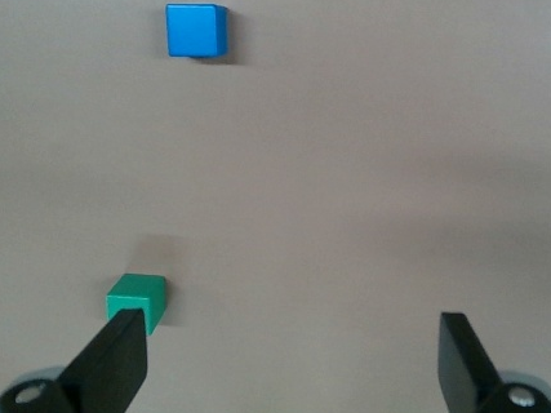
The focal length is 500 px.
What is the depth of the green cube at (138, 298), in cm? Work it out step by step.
Actual size: about 6.3 cm
Opposite edges: (112, 289), (164, 308)
Size in the image = sqrt((164 - 112)^2 + (308 - 289)^2) = 55 px
Distance = focal length * actual size / size in the image = 500 * 6.3 / 55 = 57.3 cm
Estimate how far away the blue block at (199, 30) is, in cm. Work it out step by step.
Actual size: about 5.7 cm
Opposite edges: (167, 30), (226, 30)
Size in the image = 226 - 167 = 59 px
Distance = focal length * actual size / size in the image = 500 * 5.7 / 59 = 48.3 cm
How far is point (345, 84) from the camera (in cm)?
54.1
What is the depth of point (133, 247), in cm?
58.5
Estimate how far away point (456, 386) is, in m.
0.133
